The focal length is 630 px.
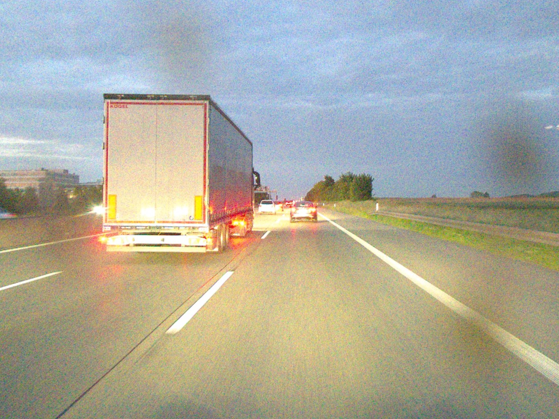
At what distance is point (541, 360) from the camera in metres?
6.07

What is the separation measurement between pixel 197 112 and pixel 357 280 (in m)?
5.05

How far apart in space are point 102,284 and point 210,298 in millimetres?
2829

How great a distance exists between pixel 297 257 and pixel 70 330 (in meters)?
10.4

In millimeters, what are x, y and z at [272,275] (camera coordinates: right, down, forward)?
(-136, 1331, 13380)

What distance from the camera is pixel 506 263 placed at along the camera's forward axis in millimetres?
15572

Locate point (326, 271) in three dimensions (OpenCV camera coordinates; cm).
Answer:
(106, 133, 1419)

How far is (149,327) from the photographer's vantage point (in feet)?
25.6

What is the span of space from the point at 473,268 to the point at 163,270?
23.3ft

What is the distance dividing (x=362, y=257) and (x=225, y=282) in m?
6.06

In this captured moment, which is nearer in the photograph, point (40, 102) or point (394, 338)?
point (394, 338)

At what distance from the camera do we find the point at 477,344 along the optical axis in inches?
267

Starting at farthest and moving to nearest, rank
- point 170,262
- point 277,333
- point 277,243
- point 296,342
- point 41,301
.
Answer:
point 277,243 → point 170,262 → point 41,301 → point 277,333 → point 296,342

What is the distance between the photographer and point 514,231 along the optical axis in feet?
60.3

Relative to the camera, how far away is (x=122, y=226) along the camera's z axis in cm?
1398

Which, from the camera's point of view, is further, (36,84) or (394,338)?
(36,84)

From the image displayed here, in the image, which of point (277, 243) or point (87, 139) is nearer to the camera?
point (87, 139)

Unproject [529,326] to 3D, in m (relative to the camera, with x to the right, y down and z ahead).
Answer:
(3.13, 1.40, 7.74)

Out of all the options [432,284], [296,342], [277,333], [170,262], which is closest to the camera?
[296,342]

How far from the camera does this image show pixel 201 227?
46.1 ft

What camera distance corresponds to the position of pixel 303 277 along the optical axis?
12800 mm

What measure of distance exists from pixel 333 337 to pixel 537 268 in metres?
9.00

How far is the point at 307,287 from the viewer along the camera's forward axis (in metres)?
11.5
